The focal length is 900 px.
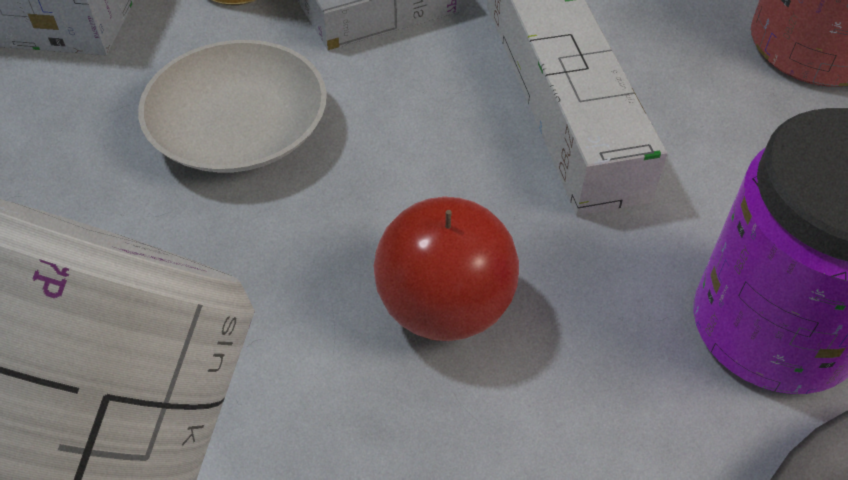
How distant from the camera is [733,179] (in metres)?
0.51

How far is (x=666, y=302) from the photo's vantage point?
454mm

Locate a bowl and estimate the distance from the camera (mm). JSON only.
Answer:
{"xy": [232, 105], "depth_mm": 535}

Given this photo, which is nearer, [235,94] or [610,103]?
[610,103]

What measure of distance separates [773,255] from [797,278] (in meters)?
0.01

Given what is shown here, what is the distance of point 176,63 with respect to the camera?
531mm

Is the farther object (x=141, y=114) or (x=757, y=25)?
(x=757, y=25)

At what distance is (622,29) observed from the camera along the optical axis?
587mm

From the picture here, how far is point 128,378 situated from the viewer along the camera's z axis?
0.633 feet

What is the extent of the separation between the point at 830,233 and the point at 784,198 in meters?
0.02

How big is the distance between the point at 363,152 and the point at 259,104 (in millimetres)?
73

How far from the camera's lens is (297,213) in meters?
0.49

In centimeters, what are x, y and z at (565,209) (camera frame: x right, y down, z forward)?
(7.7, -1.7, 49.2)

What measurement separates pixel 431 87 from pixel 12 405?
0.40 m

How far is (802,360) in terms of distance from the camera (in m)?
0.39

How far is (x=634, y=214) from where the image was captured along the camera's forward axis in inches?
19.28

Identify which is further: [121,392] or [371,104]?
[371,104]

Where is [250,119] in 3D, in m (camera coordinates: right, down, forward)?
(-0.102, -0.071, 0.528)
